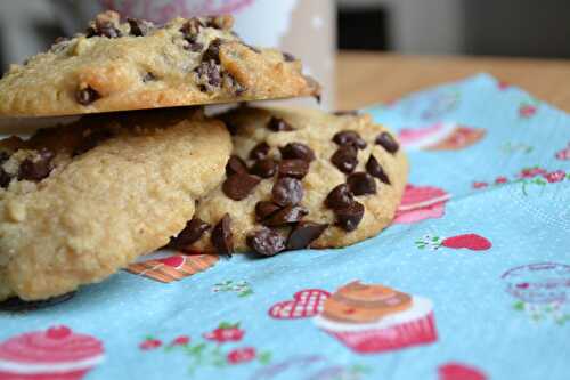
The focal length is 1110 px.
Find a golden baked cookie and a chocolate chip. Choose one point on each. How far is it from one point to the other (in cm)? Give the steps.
Golden baked cookie: pixel (300, 183), depth ≈ 27.7 cm
Chocolate chip: pixel (286, 216), depth ≈ 26.9 cm
Offset across the image ≈ 0.9 cm
Depth offset = 27.7 - 26.9 = 0.8 cm
Total distance = sqrt(offset across the image^2 + depth offset^2) = sqrt(0.9^2 + 0.8^2) = 1.2 cm
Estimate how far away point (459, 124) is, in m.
0.367
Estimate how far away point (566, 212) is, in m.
0.276
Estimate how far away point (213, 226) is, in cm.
27.2
